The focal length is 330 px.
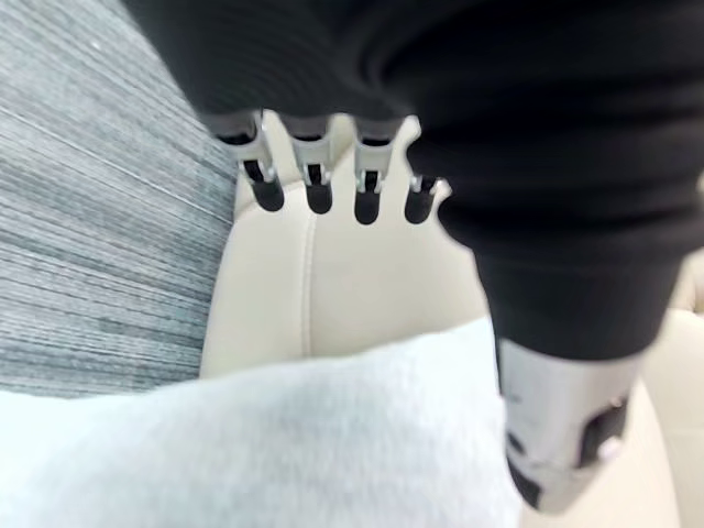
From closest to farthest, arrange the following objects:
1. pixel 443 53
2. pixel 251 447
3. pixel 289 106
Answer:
pixel 443 53, pixel 289 106, pixel 251 447

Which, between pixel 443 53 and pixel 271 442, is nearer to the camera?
pixel 443 53

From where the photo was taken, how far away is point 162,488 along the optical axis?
95 millimetres

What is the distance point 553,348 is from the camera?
0.199 ft

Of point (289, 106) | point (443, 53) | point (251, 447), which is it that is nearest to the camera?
point (443, 53)

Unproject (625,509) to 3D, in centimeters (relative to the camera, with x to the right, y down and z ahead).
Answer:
(11.9, 10.6, 14.9)

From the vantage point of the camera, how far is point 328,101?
72 millimetres

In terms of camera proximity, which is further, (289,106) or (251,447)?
(251,447)

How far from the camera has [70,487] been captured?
0.319ft

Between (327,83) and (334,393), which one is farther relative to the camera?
(334,393)

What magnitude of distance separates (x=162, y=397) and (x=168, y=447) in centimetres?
2.3

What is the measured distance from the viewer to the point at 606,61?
0.043 meters

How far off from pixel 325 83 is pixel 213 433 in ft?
0.337

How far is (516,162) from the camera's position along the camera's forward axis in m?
0.051

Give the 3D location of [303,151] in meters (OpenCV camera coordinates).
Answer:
(-0.021, -0.045, 0.122)

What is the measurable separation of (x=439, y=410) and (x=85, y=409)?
0.137 meters

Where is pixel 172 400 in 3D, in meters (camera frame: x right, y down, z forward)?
(-0.065, 0.043, 0.114)

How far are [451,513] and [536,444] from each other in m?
0.071

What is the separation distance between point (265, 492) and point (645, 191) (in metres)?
0.110

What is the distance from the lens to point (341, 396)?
0.106 metres

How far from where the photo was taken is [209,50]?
63mm

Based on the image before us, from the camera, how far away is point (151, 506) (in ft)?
0.304
